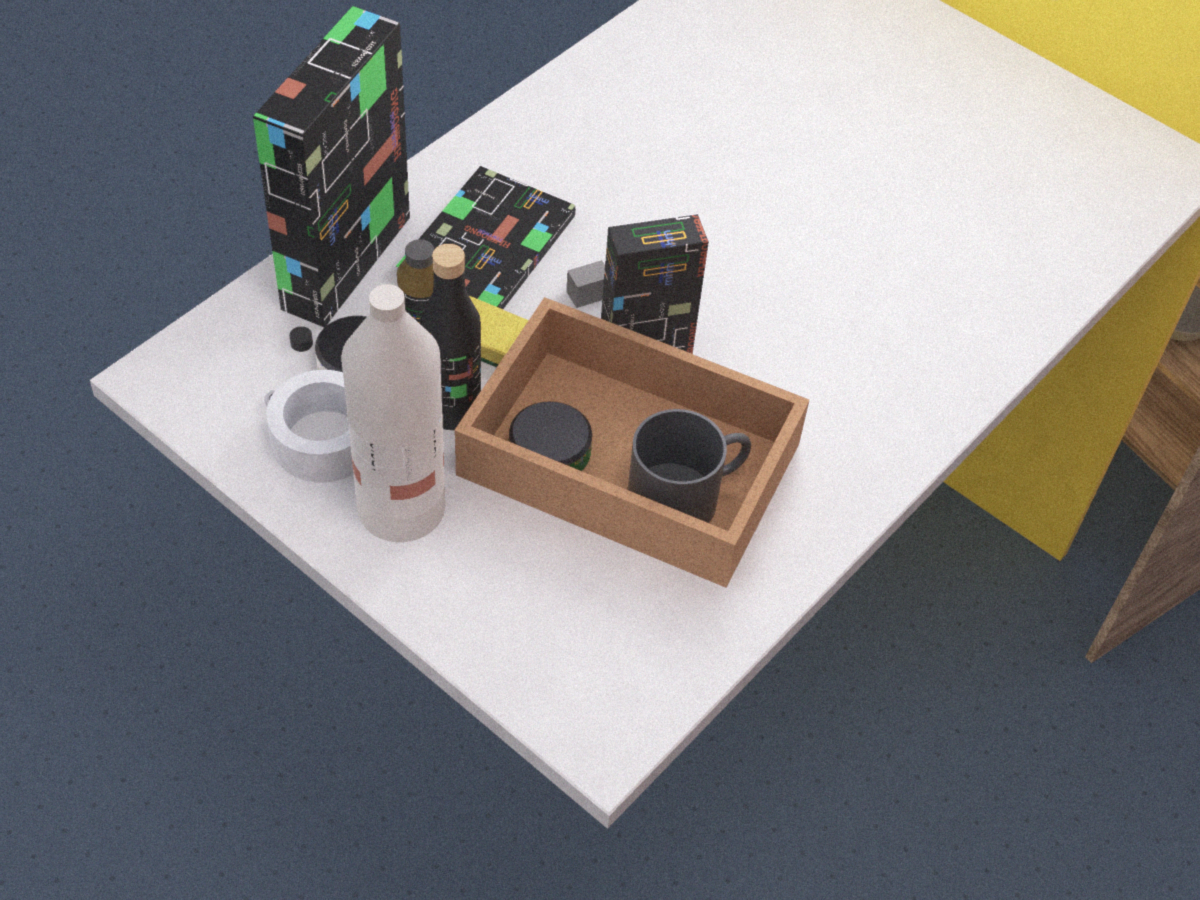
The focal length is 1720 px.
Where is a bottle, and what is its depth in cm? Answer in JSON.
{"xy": [395, 420], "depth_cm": 154.4}
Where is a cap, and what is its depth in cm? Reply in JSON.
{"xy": [301, 339], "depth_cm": 183.2}
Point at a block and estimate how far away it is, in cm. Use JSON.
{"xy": [586, 283], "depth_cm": 187.5}
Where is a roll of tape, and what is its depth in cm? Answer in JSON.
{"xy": [299, 405], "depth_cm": 176.8}
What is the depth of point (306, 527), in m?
1.704
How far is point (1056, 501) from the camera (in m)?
2.695
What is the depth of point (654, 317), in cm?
180.0
